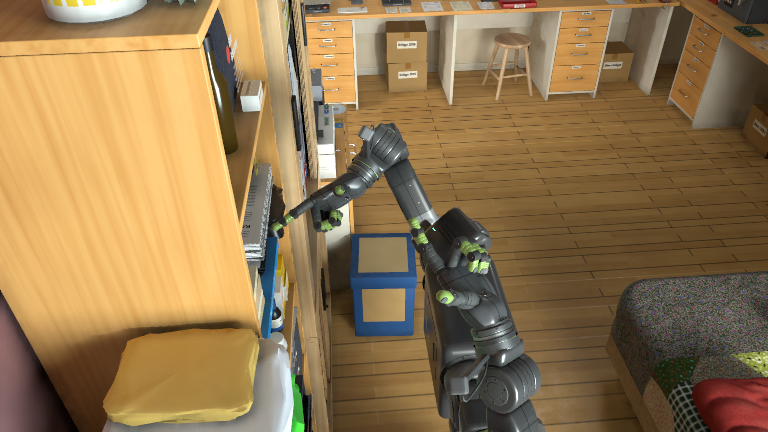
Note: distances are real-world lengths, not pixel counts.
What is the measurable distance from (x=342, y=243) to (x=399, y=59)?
241.6 cm

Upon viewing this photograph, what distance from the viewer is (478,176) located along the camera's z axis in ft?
13.417

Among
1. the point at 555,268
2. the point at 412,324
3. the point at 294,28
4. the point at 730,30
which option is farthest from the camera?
the point at 730,30

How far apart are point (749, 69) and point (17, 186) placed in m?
4.781

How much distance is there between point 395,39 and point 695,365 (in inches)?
136.90

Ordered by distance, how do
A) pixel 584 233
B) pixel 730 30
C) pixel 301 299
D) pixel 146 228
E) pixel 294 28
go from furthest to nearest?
1. pixel 730 30
2. pixel 584 233
3. pixel 294 28
4. pixel 301 299
5. pixel 146 228

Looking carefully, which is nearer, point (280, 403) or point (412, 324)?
point (280, 403)

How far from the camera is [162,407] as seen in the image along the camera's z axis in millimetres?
867

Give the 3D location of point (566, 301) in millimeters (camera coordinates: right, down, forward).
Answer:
(956, 448, 3144)

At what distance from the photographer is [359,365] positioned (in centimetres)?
283.0

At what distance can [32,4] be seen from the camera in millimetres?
805

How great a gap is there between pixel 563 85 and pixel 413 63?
4.069 feet

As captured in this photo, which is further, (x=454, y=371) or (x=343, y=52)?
(x=343, y=52)

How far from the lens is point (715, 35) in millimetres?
4205

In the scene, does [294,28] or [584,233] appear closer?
[294,28]

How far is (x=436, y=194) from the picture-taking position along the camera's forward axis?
3.928 metres

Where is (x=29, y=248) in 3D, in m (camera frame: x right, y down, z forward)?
(-0.521, 0.048, 0.882)

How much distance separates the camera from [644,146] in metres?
4.373

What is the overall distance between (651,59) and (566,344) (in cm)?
305.8

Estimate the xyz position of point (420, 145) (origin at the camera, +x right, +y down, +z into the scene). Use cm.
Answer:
(26.9, -52.0, 442.5)

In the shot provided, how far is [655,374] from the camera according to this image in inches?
88.60

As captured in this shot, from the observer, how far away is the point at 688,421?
204.4 cm

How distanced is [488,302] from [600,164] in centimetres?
364.5
